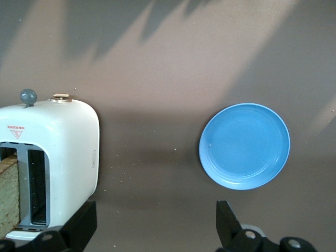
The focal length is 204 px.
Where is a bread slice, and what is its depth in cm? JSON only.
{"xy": [8, 194], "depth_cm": 29.4}
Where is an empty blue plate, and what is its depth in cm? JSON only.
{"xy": [244, 146], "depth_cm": 46.4}
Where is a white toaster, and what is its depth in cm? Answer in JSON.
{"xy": [63, 152], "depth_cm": 30.8}
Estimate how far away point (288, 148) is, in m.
0.45
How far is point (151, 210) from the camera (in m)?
0.51
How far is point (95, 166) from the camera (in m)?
0.45
